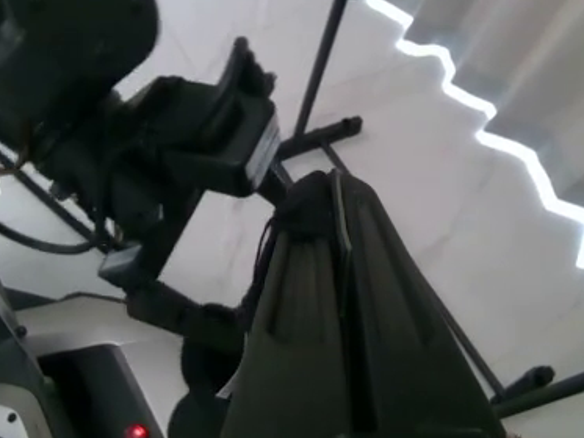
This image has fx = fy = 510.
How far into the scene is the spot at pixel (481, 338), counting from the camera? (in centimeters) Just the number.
109.4
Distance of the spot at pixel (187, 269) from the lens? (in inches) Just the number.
41.1
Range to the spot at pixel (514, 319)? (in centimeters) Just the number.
113.1
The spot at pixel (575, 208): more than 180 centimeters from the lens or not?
No
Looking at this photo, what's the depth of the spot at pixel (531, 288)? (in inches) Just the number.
46.4
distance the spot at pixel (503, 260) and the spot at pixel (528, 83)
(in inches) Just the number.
21.6
